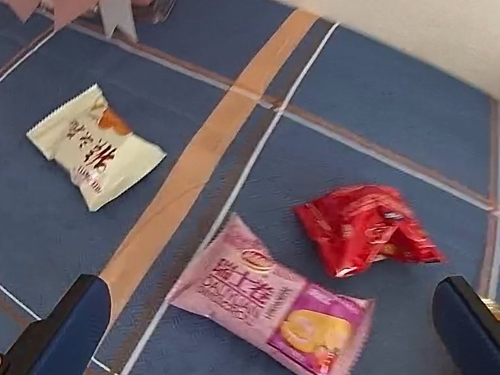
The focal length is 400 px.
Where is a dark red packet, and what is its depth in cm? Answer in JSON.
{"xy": [358, 226], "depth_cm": 22.1}
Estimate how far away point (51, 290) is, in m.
0.203
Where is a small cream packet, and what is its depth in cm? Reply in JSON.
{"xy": [82, 136], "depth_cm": 24.9}
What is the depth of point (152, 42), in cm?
33.7
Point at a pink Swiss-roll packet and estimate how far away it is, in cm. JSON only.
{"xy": [311, 328], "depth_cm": 18.8}
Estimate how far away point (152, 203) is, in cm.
24.8
